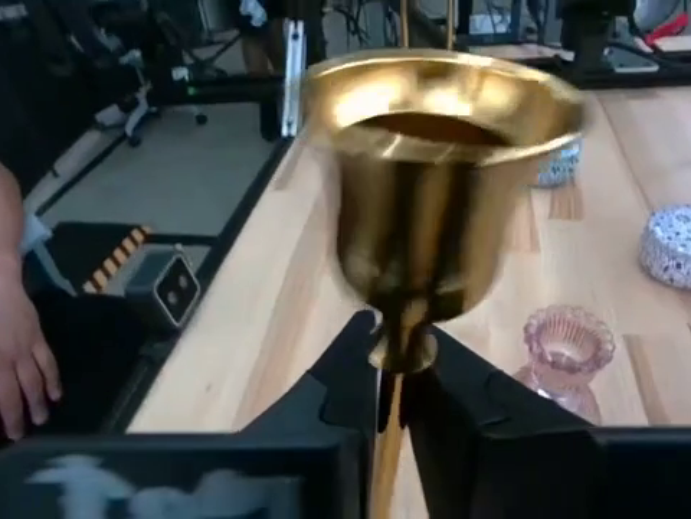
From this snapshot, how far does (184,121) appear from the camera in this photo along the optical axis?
2.937m

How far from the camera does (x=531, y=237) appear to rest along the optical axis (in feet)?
1.320

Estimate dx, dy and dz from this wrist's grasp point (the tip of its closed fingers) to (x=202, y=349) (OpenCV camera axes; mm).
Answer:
(-119, 49, 244)

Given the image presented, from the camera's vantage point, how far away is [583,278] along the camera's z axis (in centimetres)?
35.7

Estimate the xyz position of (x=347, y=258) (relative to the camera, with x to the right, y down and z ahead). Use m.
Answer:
(0.000, 0.000, 0.076)

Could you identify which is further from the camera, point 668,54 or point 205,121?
point 205,121

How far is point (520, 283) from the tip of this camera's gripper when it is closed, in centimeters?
28.3

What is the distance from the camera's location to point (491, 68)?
0.080 meters

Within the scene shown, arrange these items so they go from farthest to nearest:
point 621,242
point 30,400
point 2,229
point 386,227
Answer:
point 2,229, point 30,400, point 621,242, point 386,227

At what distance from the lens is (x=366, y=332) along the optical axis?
0.302 ft

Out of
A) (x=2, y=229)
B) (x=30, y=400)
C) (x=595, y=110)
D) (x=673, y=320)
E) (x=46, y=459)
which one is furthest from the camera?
(x=595, y=110)

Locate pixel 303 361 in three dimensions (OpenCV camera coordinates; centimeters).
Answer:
(-3.0, 7.2, 33.4)

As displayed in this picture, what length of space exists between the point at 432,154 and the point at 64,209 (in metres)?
2.637

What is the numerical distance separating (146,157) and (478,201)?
2840 mm

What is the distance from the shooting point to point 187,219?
208.4 cm

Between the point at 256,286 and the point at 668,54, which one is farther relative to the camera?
the point at 668,54

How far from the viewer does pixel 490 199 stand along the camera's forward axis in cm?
6.3

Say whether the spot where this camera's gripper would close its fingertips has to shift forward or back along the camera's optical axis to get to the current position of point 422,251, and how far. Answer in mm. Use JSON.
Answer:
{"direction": "back", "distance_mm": 42}

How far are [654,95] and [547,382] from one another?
0.523 m

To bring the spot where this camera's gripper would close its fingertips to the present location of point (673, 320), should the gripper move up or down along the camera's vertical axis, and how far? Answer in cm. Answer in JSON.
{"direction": "down", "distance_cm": 2.4}

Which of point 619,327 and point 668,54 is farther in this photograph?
point 668,54

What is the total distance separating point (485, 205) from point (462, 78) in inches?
1.21

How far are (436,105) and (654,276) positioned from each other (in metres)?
0.339

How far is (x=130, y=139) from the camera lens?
2.814 metres

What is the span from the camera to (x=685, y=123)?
50.9 centimetres

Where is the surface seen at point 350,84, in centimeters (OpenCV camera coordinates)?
(0.1, -3.1, 8.2)

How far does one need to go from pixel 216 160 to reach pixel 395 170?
255.7cm
